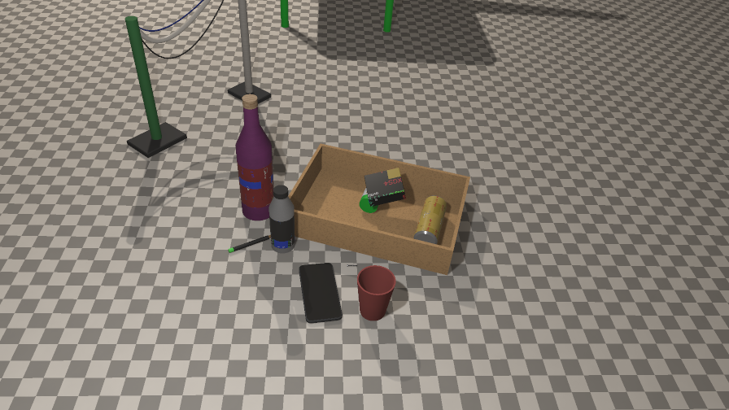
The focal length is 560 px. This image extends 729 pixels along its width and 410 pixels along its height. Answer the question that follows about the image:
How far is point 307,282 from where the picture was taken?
1151mm

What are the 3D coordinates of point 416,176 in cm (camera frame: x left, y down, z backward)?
(-12.7, -6.9, -137.9)

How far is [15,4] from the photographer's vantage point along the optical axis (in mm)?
2060

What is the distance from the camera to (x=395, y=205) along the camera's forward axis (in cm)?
135.7

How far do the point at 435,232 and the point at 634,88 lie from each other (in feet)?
3.614

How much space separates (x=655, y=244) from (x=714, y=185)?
0.354m

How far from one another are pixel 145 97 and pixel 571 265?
1.090 meters

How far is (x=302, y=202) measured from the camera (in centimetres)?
134.1

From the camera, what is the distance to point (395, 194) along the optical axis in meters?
1.263

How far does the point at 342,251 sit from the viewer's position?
123.4cm

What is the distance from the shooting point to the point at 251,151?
1163 mm

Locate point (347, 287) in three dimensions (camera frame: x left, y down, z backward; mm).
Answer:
(36, 171, -1159)

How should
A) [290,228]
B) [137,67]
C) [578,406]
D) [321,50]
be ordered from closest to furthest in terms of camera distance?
1. [578,406]
2. [290,228]
3. [137,67]
4. [321,50]

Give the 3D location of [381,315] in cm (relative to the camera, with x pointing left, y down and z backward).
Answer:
(-3.2, 21.5, -109.1)

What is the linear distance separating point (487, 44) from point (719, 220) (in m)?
1.020

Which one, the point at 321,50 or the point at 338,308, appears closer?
the point at 338,308

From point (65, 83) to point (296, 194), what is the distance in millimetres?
905

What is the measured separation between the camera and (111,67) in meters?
1.767

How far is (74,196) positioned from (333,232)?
62.2 centimetres

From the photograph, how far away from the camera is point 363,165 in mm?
1402

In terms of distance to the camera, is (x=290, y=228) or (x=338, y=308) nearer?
(x=338, y=308)

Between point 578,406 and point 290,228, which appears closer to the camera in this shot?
point 578,406

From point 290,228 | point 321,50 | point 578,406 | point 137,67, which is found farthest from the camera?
point 321,50
